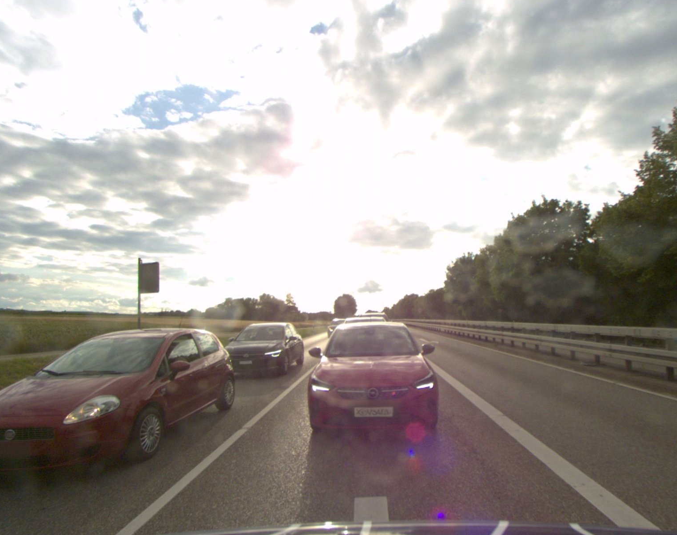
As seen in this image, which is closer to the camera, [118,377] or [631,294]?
[118,377]

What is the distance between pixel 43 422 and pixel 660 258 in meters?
27.8

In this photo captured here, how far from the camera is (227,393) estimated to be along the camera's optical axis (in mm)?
6952

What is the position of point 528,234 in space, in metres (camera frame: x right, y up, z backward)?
(19.76, 3.28, -41.17)

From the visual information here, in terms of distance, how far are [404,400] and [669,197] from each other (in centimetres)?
2286

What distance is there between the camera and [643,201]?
2304 cm

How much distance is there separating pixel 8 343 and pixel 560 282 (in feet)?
123

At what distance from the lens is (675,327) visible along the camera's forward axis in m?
23.0

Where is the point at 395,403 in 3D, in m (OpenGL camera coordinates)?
(0.68, -1.61, -4.53)

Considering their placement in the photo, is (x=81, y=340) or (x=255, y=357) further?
(x=81, y=340)

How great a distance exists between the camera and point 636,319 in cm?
2651

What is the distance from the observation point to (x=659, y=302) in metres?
24.6

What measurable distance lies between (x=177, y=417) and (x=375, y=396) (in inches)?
104

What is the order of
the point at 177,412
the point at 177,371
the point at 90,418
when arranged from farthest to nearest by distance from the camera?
the point at 177,371 > the point at 177,412 > the point at 90,418

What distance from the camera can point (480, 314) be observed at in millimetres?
65519

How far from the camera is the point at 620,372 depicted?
950 centimetres

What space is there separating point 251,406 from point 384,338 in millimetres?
3226

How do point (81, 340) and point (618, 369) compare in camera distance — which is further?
point (81, 340)

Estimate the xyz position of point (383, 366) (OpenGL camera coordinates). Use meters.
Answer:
(0.63, -1.40, -5.49)

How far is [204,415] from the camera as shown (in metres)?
6.05

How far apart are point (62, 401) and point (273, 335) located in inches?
325

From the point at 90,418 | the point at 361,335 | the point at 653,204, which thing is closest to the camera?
the point at 90,418

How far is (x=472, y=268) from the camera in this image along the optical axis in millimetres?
65549
